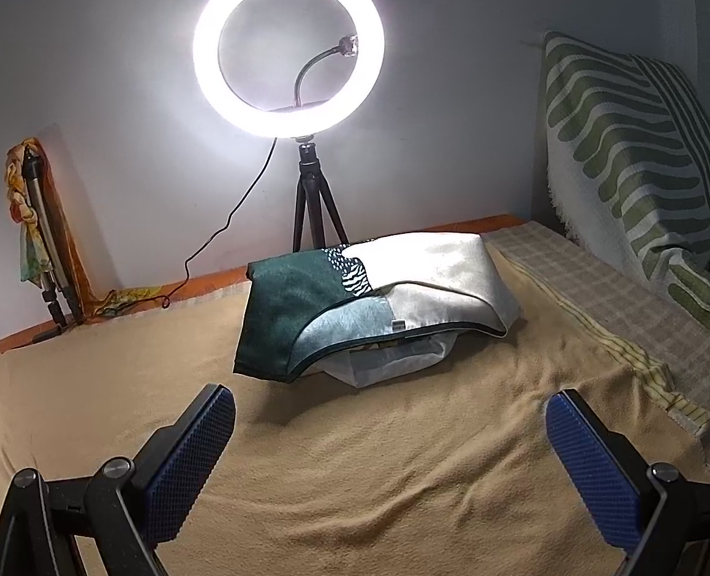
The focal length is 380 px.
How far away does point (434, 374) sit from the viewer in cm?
35.1

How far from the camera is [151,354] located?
0.425 m

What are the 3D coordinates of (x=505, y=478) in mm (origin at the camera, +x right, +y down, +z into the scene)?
(110, 145, 241)

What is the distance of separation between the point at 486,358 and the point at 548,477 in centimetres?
14.7

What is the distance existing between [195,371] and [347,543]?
0.846 ft

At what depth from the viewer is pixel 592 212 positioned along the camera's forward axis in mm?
557

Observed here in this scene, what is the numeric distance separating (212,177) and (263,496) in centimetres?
46.4

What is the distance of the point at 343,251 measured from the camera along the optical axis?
1.512ft

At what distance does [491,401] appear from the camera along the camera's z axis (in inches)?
12.21

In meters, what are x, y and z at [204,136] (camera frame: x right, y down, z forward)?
(-0.232, -0.228, 0.507)

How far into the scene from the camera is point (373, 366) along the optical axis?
35.0 cm

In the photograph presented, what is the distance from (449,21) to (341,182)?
34.2 cm

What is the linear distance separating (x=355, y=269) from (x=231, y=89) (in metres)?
0.298

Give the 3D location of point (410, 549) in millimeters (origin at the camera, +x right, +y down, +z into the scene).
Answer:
(33, 178, 208)

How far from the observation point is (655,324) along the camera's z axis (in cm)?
35.2

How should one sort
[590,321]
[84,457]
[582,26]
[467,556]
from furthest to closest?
1. [582,26]
2. [590,321]
3. [84,457]
4. [467,556]

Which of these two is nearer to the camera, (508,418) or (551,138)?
(508,418)

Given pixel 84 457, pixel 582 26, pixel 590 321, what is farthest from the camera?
pixel 582 26

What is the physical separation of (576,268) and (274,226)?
48.2 centimetres

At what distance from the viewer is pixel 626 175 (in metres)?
0.481

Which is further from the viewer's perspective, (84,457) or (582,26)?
(582,26)

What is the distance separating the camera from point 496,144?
638 mm
